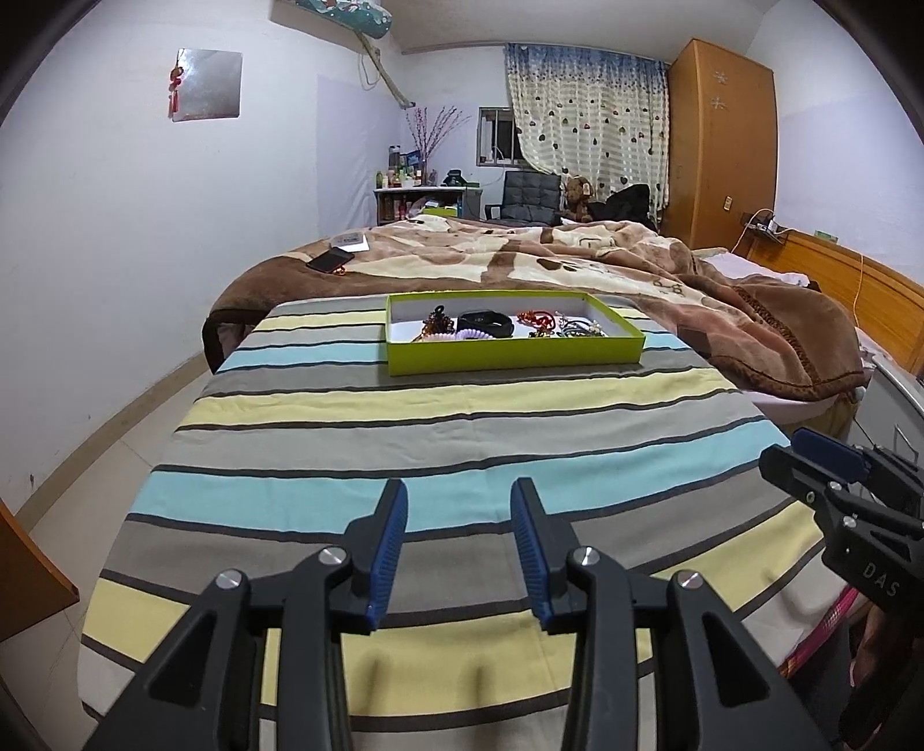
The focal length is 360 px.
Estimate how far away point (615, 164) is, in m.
2.08
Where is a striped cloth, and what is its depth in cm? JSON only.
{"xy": [290, 444], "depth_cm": 24.1}
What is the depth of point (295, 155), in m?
1.50
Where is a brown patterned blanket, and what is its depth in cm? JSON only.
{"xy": [733, 327], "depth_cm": 66.7}
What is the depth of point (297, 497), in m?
0.20
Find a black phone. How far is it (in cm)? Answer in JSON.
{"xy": [328, 261], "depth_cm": 90.3}
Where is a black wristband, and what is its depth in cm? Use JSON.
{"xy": [495, 324], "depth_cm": 42.7}
